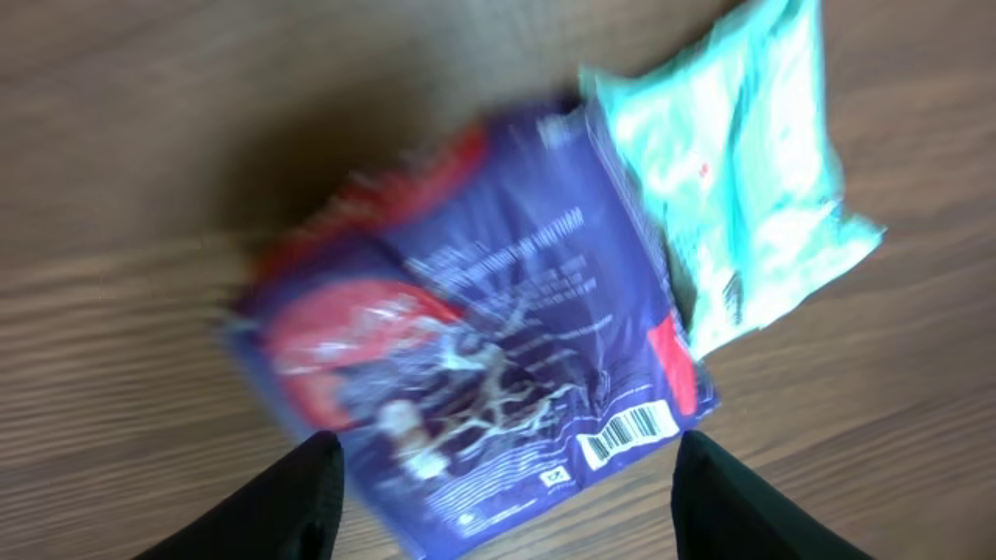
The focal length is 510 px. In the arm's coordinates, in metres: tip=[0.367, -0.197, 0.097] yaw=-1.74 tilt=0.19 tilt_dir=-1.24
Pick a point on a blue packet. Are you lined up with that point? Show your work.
Blue packet: at (455, 329)
Going straight down, the gripper lands at: (469, 349)
Error right in the picture ~ -0.004 m
Error up in the picture ~ 0.005 m
Picture right, in the arm's axes = (cos(yaw), sin(yaw)) = (cos(-1.74), sin(-1.74)) = (-0.168, -0.986)
Picture up, in the arm's axes = (-sin(yaw), cos(yaw)) = (0.986, -0.168)
Move = error right * picture right + error up * picture up = -0.004 * (-0.168, -0.986) + 0.005 * (0.986, -0.168) = (0.006, 0.003) m
Goal = tip + move = (0.367, -0.197) + (0.006, 0.003) = (0.373, -0.194) m
Distance to move = sqrt(0.006**2 + 0.003**2) = 0.007 m
Lined up (within 0.02 m)? 0.007 < 0.02, so yes
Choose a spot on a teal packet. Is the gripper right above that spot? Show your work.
Teal packet: at (718, 122)
Going straight down, the gripper lands at: (469, 349)
Error right in the picture ~ 0.082 m
Error up in the picture ~ 0.057 m
Picture right, in the arm's axes = (cos(yaw), sin(yaw)) = (cos(-1.74), sin(-1.74)) = (-0.168, -0.986)
Picture up, in the arm's axes = (-sin(yaw), cos(yaw)) = (0.986, -0.168)
Move = error right * picture right + error up * picture up = 0.082 * (-0.168, -0.986) + 0.057 * (0.986, -0.168) = (0.042, -0.090) m
Goal = tip + move = (0.367, -0.197) + (0.042, -0.090) = (0.409, -0.287) m
Distance to move = sqrt(0.042**2 + (-0.090)**2) = 0.099 m
Lined up (within 0.02 m)? 0.099 >= 0.02, so no
